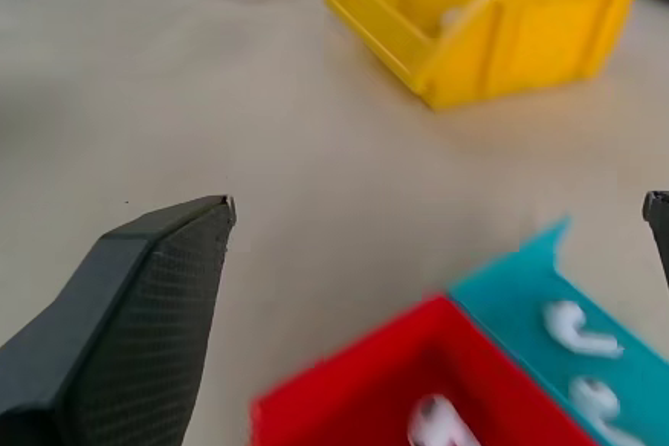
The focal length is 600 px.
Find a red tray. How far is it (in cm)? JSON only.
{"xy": [341, 414], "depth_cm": 19.7}
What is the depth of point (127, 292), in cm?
6.6
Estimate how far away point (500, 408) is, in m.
0.199
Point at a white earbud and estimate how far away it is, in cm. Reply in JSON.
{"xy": [437, 431], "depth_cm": 18.5}
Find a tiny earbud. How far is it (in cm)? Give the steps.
Location: (565, 319)
Edges: (547, 304), (605, 357)
Apparent span = √((605 − 547)² + (357 − 304)²) = 79 px
Actual span ≈ 2.8 cm
Distance = focal length × actual span ÷ apparent span = 600 × 2.8 ÷ 79 = 21.3 cm
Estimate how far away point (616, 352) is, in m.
0.226
